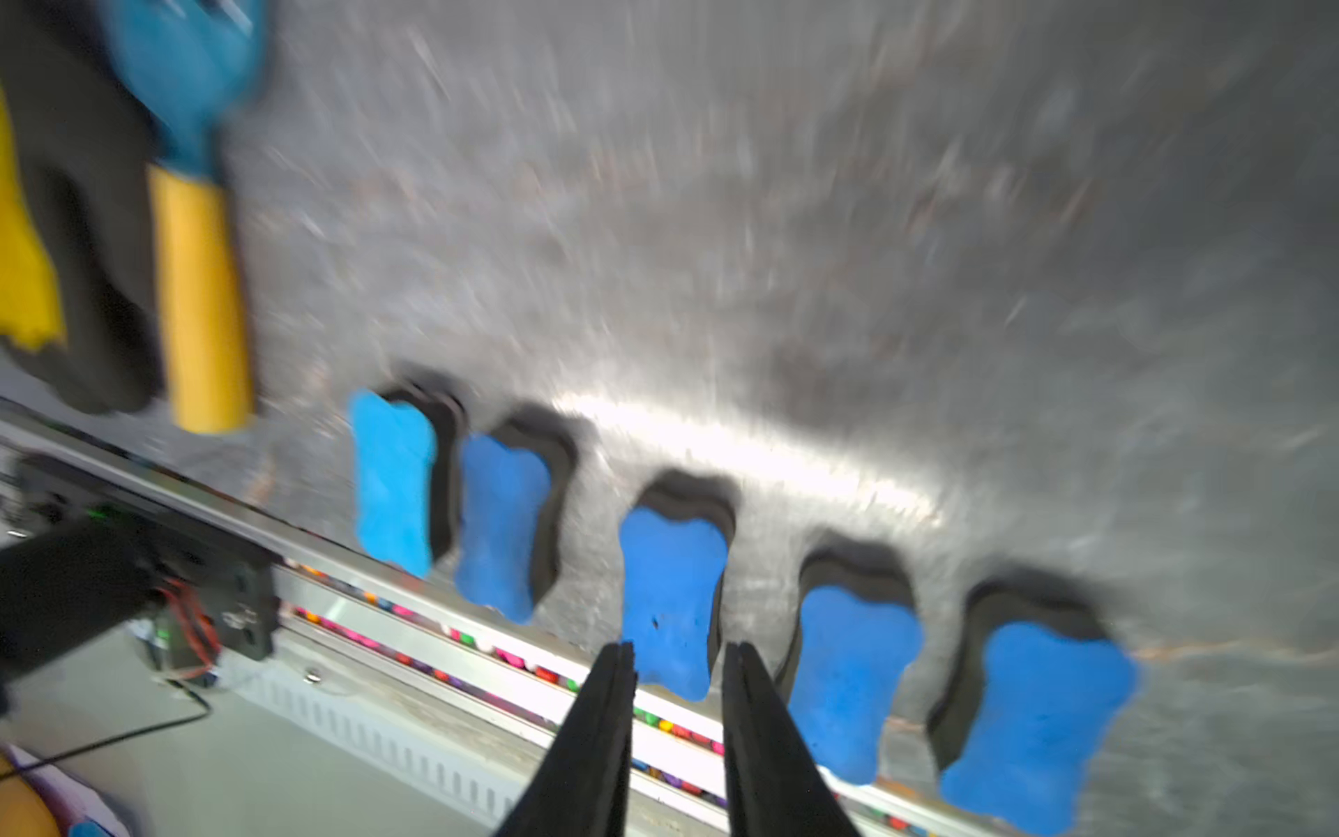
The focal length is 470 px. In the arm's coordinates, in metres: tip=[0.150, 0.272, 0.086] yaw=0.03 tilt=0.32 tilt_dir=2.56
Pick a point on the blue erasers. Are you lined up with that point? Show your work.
Blue erasers: pixel (674, 596)
Spot straight below the gripper: (734, 493)
Error right in the image ≈ -0.016 m
Error up in the image ≈ -0.029 m
Image right, in the arm's axes = (cos(yaw), sin(yaw)) = (cos(0.03), sin(0.03)) = (1.000, 0.030)
Image up, in the arm's axes = (-sin(yaw), cos(yaw)) = (-0.030, 1.000)
Move = error right × image right + error up × image up = -0.016 × (1.000, 0.030) + (-0.029) × (-0.030, 1.000) = (-0.015, -0.029) m
Goal = tip + move = (0.150, 0.272) + (-0.015, -0.029) = (0.135, 0.243) m
Distance to move = √((-0.015)² + (-0.029)²) = 0.033 m
Lined up (within 0.02 m)? 0.033 ≥ 0.02, so no
